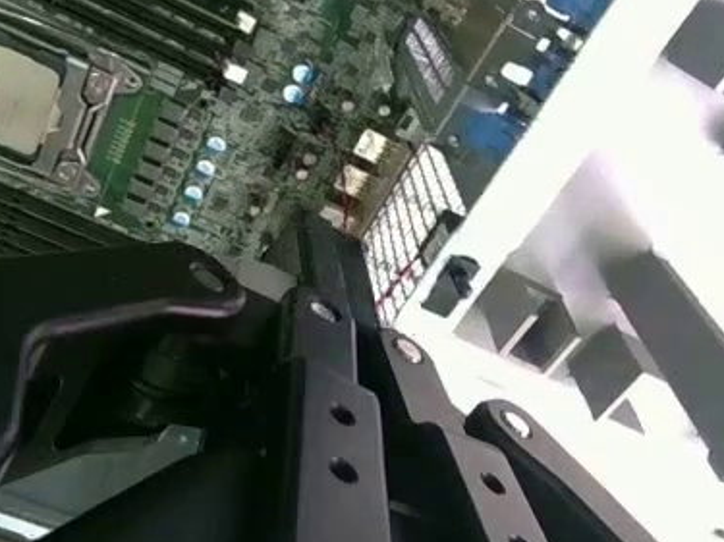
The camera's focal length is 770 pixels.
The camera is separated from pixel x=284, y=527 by 7.2 centimetres.
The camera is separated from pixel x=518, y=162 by 19.8 centimetres.
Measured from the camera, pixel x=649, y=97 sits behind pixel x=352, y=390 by 26.3 centimetres.
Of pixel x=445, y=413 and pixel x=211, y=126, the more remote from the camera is pixel x=211, y=126.
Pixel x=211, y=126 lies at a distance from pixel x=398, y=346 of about 23.5 centimetres.
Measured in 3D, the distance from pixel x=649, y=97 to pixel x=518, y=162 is 19.7 centimetres.
